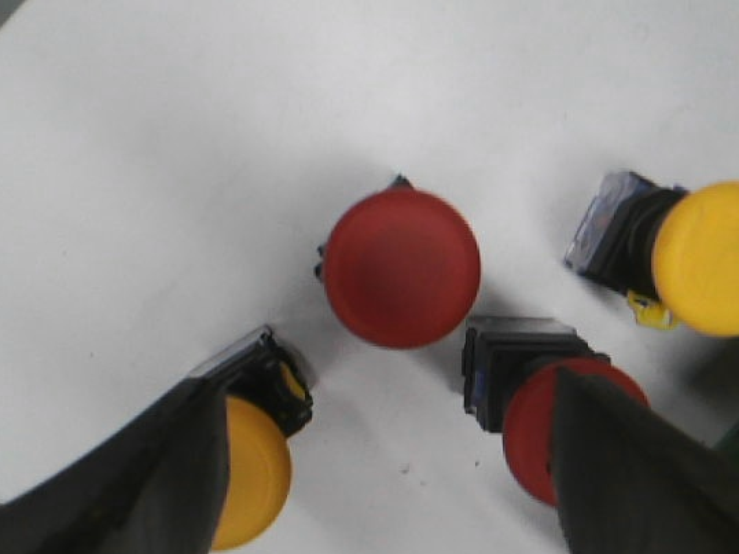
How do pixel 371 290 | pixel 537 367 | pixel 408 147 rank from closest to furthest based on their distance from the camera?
pixel 371 290 < pixel 537 367 < pixel 408 147

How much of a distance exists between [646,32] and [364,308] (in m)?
0.15

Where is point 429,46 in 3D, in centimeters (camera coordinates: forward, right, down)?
(22.6, 2.0, -7.8)

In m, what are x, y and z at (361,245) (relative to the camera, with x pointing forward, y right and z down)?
(0.159, -0.002, -0.007)

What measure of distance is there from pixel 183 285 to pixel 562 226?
134 mm

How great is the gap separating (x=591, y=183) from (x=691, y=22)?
0.06 metres

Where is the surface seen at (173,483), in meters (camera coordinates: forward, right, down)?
(0.093, -0.027, 0.028)

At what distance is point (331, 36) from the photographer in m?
0.22

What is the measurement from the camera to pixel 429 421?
0.801 feet

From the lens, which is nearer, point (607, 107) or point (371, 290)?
point (371, 290)

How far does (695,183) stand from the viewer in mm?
236

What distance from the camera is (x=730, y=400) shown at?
246 millimetres

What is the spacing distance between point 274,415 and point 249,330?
0.04m

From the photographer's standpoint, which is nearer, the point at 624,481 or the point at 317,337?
the point at 624,481

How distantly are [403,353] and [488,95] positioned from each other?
0.311 ft

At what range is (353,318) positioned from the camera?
6.36 inches

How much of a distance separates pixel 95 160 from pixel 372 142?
9.2 centimetres

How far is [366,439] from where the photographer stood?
24.4cm

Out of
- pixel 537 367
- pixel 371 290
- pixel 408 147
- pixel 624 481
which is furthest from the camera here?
pixel 408 147

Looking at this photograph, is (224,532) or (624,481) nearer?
(624,481)

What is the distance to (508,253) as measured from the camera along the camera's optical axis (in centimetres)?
23.6

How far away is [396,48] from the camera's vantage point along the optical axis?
0.741 feet

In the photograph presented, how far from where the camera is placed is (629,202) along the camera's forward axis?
8.16 inches
